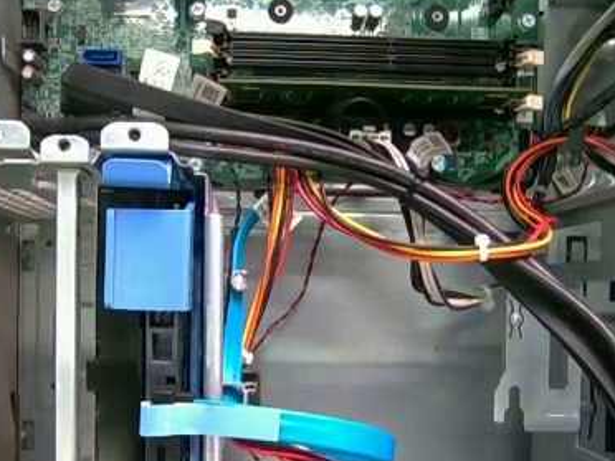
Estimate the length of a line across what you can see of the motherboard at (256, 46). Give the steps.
Actual size ~ 23.7 cm
Edges: (22, 46), (538, 46)
Apparent size = 538 - 22 = 516 px
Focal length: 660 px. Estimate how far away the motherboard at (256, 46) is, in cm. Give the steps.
Distance from the camera = focal length * actual size / apparent size = 660 * 23.7 / 516 = 30.3 cm
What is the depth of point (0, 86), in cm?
28.3
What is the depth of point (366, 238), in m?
0.240
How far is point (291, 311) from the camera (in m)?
0.326
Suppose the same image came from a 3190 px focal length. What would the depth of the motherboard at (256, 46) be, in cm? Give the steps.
Distance from the camera = focal length * actual size / apparent size = 3190 * 23.7 / 516 = 146.5 cm
